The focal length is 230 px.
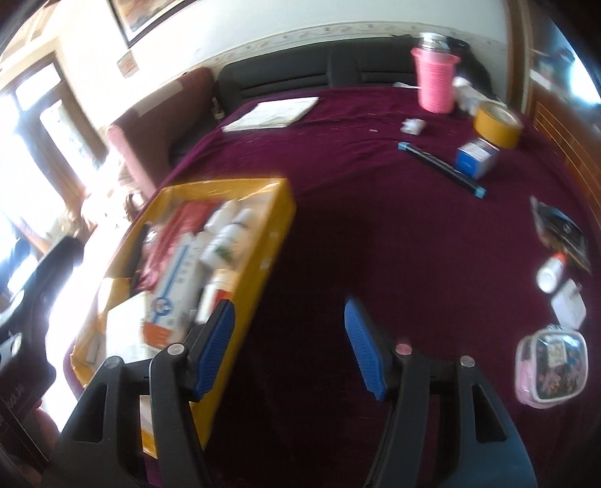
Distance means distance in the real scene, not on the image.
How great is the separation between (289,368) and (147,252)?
0.238 metres

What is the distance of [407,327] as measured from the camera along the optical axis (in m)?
0.164

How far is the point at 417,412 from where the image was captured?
0.142ft

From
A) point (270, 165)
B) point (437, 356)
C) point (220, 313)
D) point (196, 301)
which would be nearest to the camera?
point (220, 313)

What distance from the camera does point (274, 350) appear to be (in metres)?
0.182

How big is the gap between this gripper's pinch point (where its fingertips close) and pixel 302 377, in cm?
7.6

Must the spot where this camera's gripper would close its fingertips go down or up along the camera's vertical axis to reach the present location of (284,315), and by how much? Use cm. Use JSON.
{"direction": "down", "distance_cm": 2.5}

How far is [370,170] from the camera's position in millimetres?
287

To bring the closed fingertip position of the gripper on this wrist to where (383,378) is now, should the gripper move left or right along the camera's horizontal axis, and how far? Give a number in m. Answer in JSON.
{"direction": "right", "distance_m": 0.030}

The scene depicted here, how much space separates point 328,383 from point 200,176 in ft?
1.302

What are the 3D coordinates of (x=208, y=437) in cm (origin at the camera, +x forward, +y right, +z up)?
(13.6, -6.8, -16.0)

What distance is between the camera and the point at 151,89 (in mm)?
1558

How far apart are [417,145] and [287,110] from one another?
318 millimetres

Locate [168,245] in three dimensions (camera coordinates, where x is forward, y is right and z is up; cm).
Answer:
(26.1, -15.0, 0.1)

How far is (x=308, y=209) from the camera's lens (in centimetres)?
27.2

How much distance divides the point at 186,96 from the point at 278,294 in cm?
161.8

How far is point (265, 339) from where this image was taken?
0.190 m

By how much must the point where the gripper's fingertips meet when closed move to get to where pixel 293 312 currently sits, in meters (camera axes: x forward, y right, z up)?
(0.071, 0.003, -0.022)

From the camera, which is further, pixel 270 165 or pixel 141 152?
pixel 141 152

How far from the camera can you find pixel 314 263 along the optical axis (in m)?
0.226

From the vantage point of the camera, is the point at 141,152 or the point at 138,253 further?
the point at 141,152

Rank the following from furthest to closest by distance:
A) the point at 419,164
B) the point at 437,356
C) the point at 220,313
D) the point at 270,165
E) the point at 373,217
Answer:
the point at 270,165 > the point at 419,164 > the point at 373,217 > the point at 437,356 > the point at 220,313

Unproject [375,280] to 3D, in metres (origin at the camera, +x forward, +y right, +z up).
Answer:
(0.197, 0.078, -0.030)

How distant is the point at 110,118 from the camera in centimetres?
186.6

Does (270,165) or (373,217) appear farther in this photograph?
(270,165)

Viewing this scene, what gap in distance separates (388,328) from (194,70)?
1988mm

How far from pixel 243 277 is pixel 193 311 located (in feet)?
0.214
